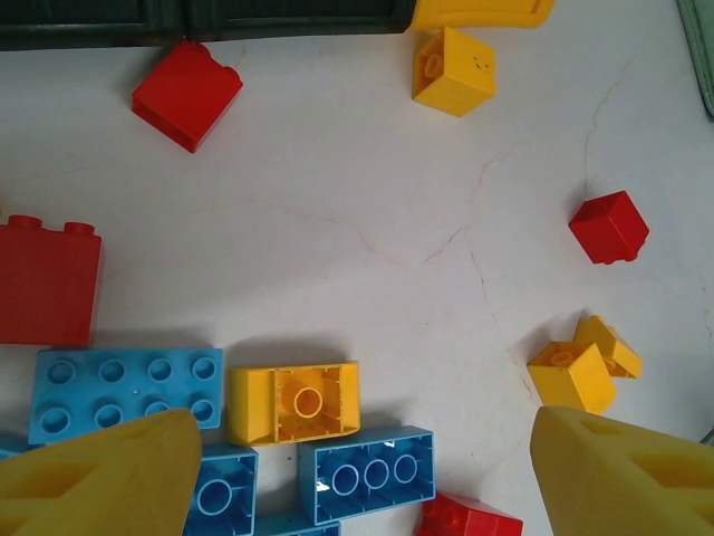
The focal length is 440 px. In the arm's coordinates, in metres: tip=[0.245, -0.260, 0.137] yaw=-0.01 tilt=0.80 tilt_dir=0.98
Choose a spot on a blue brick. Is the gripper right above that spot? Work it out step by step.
Blue brick: pixel (87, 390)
Spot straight below the gripper: (242, 393)
Error right in the picture: about -0.056 m
Error up in the picture: about 0.004 m
Picture right, in the arm's axes = (cos(yaw), sin(yaw)) = (cos(-0.01), sin(-0.01)) = (1.000, -0.010)
Picture up, in the arm's axes = (-sin(yaw), cos(yaw)) = (0.010, 1.000)
Move = error right * picture right + error up * picture up = -0.056 * (1.000, -0.010) + 0.004 * (0.010, 1.000) = (-0.056, 0.005) m
Goal = tip + move = (0.245, -0.260) + (-0.056, 0.005) = (0.189, -0.255) m
Length of the move = sqrt((-0.056)^2 + 0.005^2) = 0.056 m
Lined up (within 0.02 m)? 0.056 >= 0.02, so no
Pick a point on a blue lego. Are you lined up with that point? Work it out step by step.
Blue lego: pixel (221, 510)
Spot straight below the gripper: (242, 393)
Error right in the picture: about -0.008 m
Error up in the picture: about -0.043 m
Picture right, in the arm's axes = (cos(yaw), sin(yaw)) = (cos(-0.01), sin(-0.01)) = (1.000, -0.010)
Picture up, in the arm's axes = (-sin(yaw), cos(yaw)) = (0.010, 1.000)
Move = error right * picture right + error up * picture up = -0.008 * (1.000, -0.010) + (-0.043) * (0.010, 1.000) = (-0.008, -0.043) m
Goal = tip + move = (0.245, -0.260) + (-0.008, -0.043) = (0.237, -0.303) m
Length of the move = sqrt((-0.008)^2 + (-0.043)^2) = 0.044 m
Lined up (within 0.02 m)? 0.044 >= 0.02, so no
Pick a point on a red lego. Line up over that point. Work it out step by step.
Red lego: pixel (186, 94)
Spot straight below the gripper: (242, 393)
Error right in the picture: about -0.030 m
Error up in the picture: about 0.129 m
Picture right, in the arm's axes = (cos(yaw), sin(yaw)) = (cos(-0.01), sin(-0.01)) = (1.000, -0.010)
Picture up, in the arm's axes = (-sin(yaw), cos(yaw)) = (0.010, 1.000)
Move = error right * picture right + error up * picture up = -0.030 * (1.000, -0.010) + 0.129 * (0.010, 1.000) = (-0.029, 0.129) m
Goal = tip + move = (0.245, -0.260) + (-0.029, 0.129) = (0.216, -0.131) m
Length of the move = sqrt((-0.029)^2 + 0.129^2) = 0.132 m
Already lined up (within 0.02 m)? 0.132 >= 0.02, so no
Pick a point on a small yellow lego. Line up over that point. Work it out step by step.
Small yellow lego: pixel (454, 66)
Spot straight below the gripper: (242, 393)
Error right in the picture: about 0.107 m
Error up in the picture: about 0.176 m
Picture right, in the arm's axes = (cos(yaw), sin(yaw)) = (cos(-0.01), sin(-0.01)) = (1.000, -0.010)
Picture up, in the arm's axes = (-sin(yaw), cos(yaw)) = (0.010, 1.000)
Move = error right * picture right + error up * picture up = 0.107 * (1.000, -0.010) + 0.176 * (0.010, 1.000) = (0.109, 0.175) m
Goal = tip + move = (0.245, -0.260) + (0.109, 0.175) = (0.354, -0.085) m
Length of the move = sqrt(0.109^2 + 0.175^2) = 0.206 m
Already lined up (within 0.02 m)? 0.206 >= 0.02, so no
